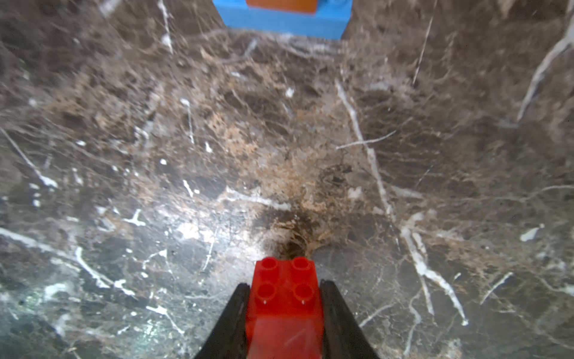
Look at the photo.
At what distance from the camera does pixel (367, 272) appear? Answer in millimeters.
About 134 mm

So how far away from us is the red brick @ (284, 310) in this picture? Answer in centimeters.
About 8.1 cm

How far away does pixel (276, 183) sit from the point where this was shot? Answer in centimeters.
About 12.5 cm

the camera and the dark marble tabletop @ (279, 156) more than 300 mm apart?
Nope

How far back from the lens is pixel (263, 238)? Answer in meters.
About 0.131 m

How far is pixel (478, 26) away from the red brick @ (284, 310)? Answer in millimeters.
About 167 mm

